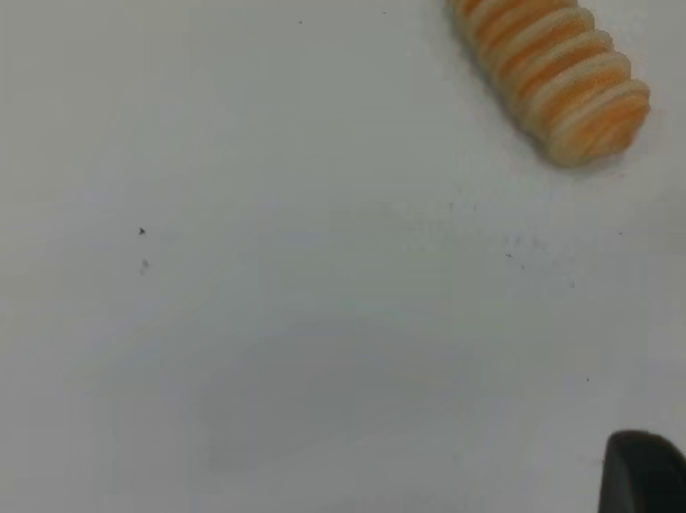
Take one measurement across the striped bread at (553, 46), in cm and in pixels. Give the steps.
Actual size ≈ 6.1 cm
Endpoints: (499, 90), (591, 16)
Apparent size = √((591 - 499)² + (90 - 16)²) = 118 px
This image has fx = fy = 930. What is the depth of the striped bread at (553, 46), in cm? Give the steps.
Distance from the camera = focal length · actual size / apparent size = 930 · 6.1 / 118 = 48.1 cm
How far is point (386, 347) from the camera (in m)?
0.459
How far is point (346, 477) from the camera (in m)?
0.431
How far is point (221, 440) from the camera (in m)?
0.441
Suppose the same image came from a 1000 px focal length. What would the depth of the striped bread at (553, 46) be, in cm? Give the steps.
Distance from the camera = focal length · actual size / apparent size = 1000 · 6.1 / 118 = 51.7 cm
